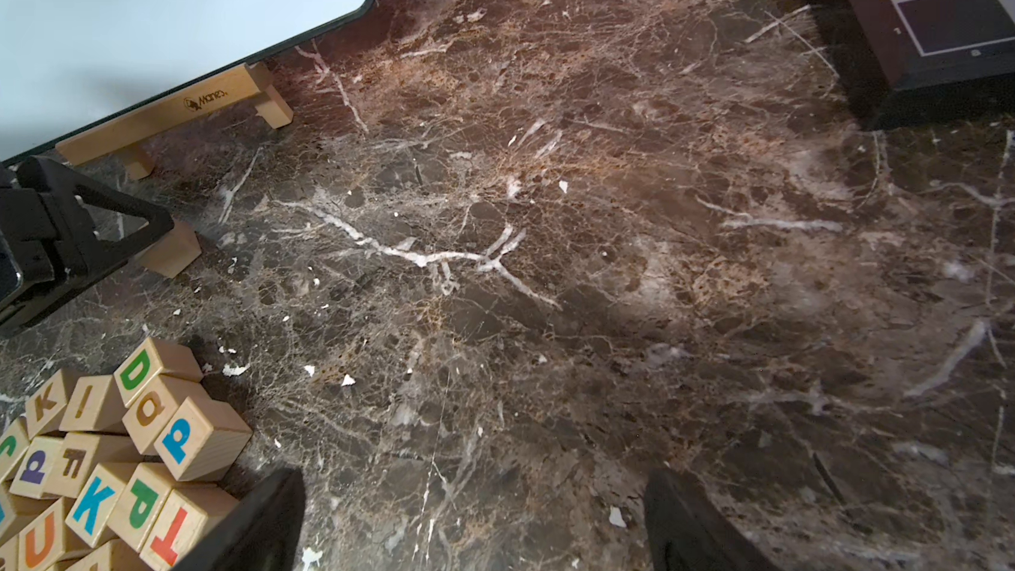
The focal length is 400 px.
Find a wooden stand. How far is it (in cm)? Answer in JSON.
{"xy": [246, 83], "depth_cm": 29.7}
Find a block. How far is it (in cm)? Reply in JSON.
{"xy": [206, 435], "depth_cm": 21.1}
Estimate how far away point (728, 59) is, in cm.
24.1
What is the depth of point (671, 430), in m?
0.175
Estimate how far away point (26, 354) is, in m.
0.331
